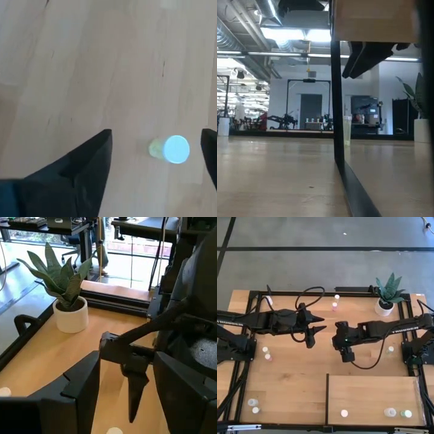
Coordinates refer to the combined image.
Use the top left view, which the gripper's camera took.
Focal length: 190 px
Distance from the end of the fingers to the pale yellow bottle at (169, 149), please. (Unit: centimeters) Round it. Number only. 8
